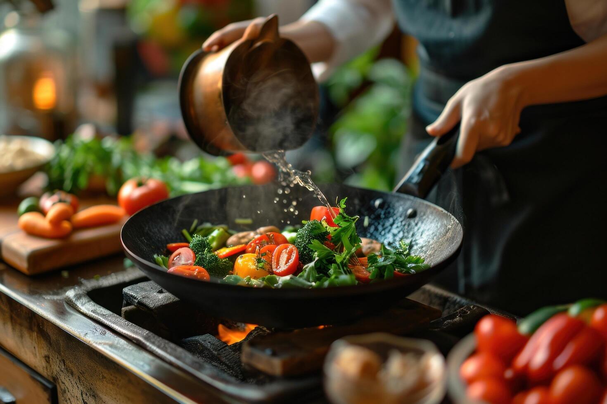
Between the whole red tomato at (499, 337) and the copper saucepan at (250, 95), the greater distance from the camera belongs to the copper saucepan.
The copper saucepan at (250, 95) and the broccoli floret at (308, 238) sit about 20 centimetres from each other.
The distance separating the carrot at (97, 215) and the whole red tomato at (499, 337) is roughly 63 centimetres.
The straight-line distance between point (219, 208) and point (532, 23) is 43 centimetres.
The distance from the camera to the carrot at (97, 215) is 116 centimetres.
